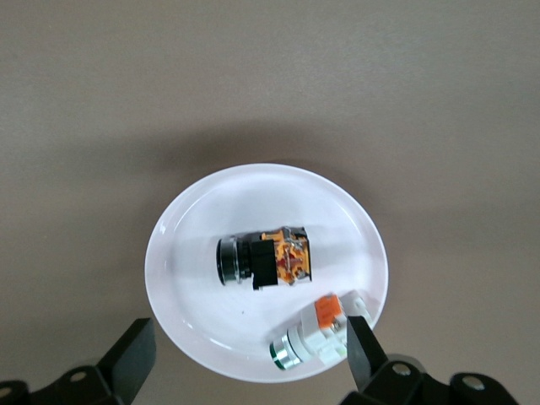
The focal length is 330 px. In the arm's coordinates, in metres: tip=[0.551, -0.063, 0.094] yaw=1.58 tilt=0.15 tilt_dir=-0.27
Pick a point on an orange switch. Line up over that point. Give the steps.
Orange switch: pixel (264, 259)
Going straight down, the gripper lands at: (259, 263)
Gap right in the image ≈ 0.004 m
Gap up in the image ≈ 0.004 m
Image right, in the arm's axes = (cos(yaw), sin(yaw)) = (cos(1.58), sin(1.58)) = (-0.009, 1.000)
Image up, in the arm's axes = (-sin(yaw), cos(yaw)) = (-1.000, -0.009)
Move = gap right · image right + gap up · image up = 0.004 · (-0.009, 1.000) + 0.004 · (-1.000, -0.009) = (-0.004, 0.004) m
Goal = tip + move = (0.551, -0.063) + (-0.004, 0.004) = (0.547, -0.059) m
Length of the move = √((-0.004)² + 0.004²) = 0.006 m
Already lined up (within 0.02 m)? 0.006 < 0.02, so yes
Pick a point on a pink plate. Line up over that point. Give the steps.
Pink plate: pixel (194, 228)
Going straight down, the gripper lands at: (259, 263)
Gap right in the image ≈ -0.052 m
Gap up in the image ≈ 0.017 m
Image right, in the arm's axes = (cos(yaw), sin(yaw)) = (cos(1.58), sin(1.58)) = (-0.009, 1.000)
Image up, in the arm's axes = (-sin(yaw), cos(yaw)) = (-1.000, -0.009)
Move = gap right · image right + gap up · image up = -0.052 · (-0.009, 1.000) + 0.017 · (-1.000, -0.009) = (-0.017, -0.052) m
Goal = tip + move = (0.551, -0.063) + (-0.017, -0.052) = (0.534, -0.115) m
Length of the move = √((-0.017)² + (-0.052)²) = 0.055 m
Already lined up (within 0.02 m)? 0.055 ≥ 0.02, so no
